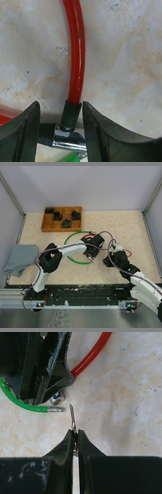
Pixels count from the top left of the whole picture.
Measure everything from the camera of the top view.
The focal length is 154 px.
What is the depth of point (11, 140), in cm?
6.7
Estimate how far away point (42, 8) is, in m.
0.128
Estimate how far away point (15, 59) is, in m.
0.146
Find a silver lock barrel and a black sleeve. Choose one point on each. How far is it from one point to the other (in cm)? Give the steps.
Silver lock barrel: pixel (68, 139), depth: about 15.2 cm
Black sleeve: pixel (71, 111), depth: about 14.9 cm
Gap in the image plane: about 2.8 cm
Depth gap = 15.2 - 14.9 = 0.3 cm
Total distance = sqrt(gap in the image plane^2 + depth gap^2) = sqrt(2.8^2 + 0.3^2) = 2.8 cm
